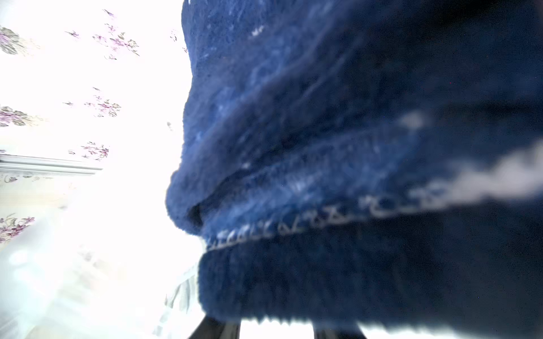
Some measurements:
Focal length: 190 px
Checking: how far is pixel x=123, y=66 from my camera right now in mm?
approximately 494 mm
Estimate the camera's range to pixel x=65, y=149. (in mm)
approximately 658 mm
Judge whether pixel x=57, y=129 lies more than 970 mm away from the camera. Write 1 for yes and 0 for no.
0
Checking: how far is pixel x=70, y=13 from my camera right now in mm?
approximately 390 mm
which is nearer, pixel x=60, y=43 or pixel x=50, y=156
pixel x=60, y=43
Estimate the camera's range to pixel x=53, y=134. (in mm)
approximately 599 mm
